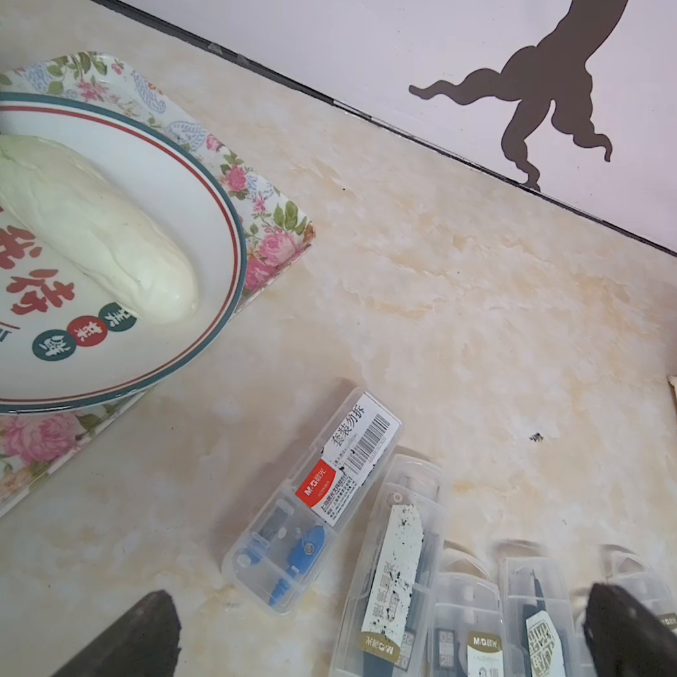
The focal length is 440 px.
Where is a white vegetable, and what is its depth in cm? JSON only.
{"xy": [43, 182], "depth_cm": 21.1}
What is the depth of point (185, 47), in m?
0.379
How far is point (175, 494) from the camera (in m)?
0.224
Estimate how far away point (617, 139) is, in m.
0.498
